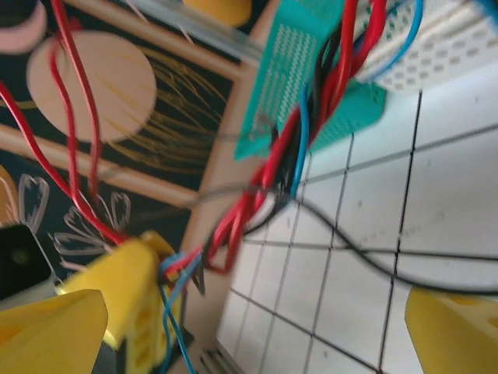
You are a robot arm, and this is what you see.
The side offset from the fingertips to the white basket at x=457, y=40 works out to 16 centimetres right.
Measured along the approach axis, the fingertips are short of the white basket by 19 centimetres.
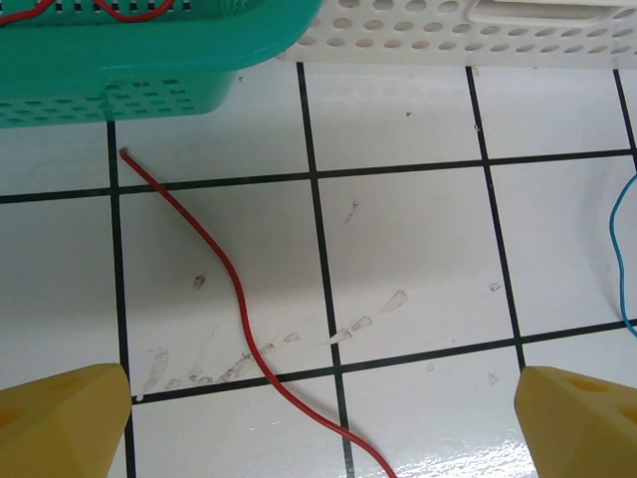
The side offset from the fingertips to the white basket at x=589, y=34 works out to 14 centimetres right.
Measured along the approach axis, the fingertips are short of the white basket at x=589, y=34 by 16 centimetres.
